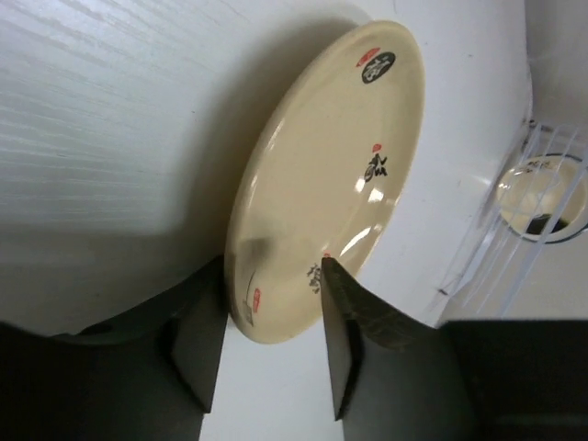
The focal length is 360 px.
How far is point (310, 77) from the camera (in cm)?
11.7
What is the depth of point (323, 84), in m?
0.137
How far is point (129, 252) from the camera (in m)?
0.112
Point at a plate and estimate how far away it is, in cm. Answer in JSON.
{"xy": [321, 175], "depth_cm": 17.5}
